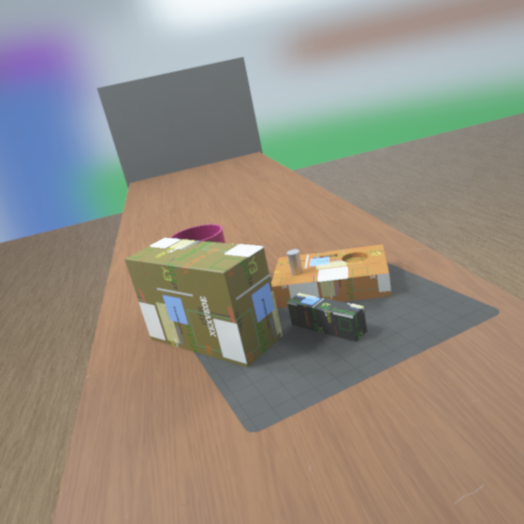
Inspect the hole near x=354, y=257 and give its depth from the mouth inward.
0.008m
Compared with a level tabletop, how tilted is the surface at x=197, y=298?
90 degrees
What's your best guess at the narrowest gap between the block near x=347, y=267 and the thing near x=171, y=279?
0.054m
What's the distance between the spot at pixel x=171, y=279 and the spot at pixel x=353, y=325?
0.209m
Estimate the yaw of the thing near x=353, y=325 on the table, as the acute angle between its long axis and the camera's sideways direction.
42 degrees
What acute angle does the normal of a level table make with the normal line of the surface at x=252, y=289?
90 degrees
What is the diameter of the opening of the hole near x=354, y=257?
0.037m
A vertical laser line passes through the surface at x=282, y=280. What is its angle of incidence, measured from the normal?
1 degree
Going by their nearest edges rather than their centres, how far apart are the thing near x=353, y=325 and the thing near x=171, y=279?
0.025m
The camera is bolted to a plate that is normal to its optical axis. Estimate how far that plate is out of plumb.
22 degrees
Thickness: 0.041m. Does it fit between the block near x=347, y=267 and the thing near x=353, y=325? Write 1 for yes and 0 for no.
0
